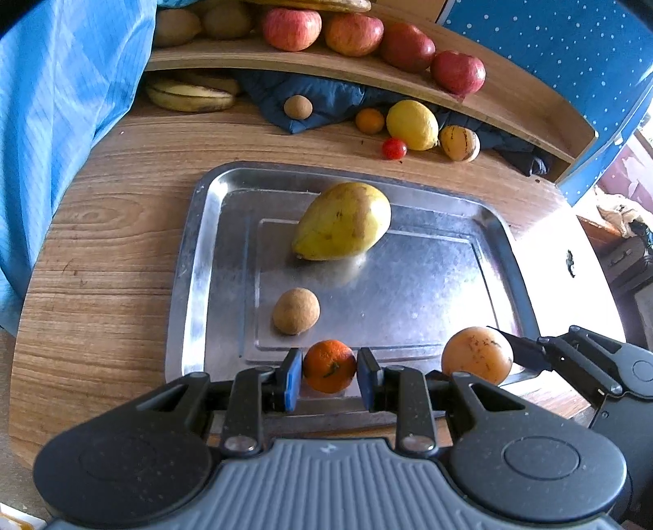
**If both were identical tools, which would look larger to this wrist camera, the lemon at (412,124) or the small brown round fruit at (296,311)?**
the small brown round fruit

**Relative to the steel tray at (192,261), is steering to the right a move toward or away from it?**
away from

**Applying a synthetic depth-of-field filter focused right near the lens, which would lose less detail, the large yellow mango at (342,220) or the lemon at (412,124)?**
the large yellow mango

